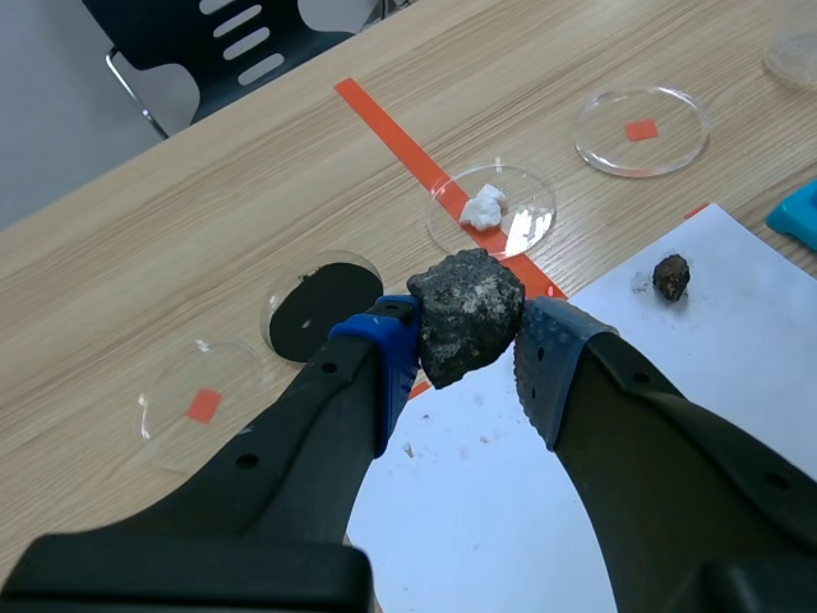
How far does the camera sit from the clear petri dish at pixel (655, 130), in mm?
365
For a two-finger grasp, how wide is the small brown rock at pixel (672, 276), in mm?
21
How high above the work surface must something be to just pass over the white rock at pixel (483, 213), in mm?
16
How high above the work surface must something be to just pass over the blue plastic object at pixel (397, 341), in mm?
181
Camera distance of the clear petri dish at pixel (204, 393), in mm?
329
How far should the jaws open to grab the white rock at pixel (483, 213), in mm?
26
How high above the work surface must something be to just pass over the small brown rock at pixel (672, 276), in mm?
20
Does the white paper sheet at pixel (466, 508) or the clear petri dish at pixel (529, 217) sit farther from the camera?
clear petri dish
